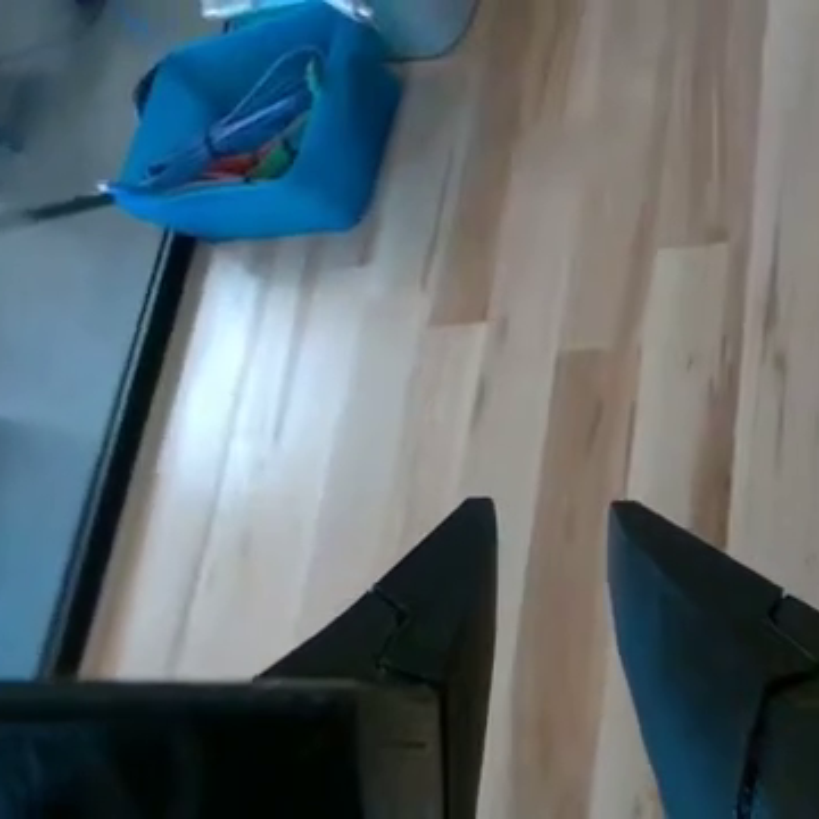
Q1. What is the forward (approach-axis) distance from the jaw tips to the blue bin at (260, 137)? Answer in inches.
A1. Still 16 inches.

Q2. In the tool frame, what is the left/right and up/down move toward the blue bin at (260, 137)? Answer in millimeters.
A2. Shift 152 millimeters left and 63 millimeters up.

